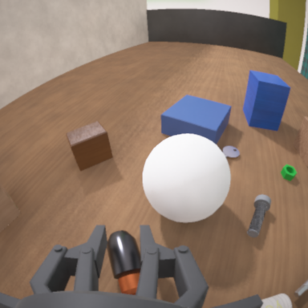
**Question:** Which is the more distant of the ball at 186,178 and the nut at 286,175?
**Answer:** The nut is farther.

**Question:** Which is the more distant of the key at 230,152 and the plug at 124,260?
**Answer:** The key is farther.

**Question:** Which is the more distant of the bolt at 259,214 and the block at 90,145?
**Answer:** The block is farther.

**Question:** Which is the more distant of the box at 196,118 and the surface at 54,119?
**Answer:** The surface at 54,119 is farther.

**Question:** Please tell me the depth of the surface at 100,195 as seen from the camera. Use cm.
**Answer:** Close to 16.5 cm.

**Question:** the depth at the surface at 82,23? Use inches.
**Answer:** It's 22.1 in away.

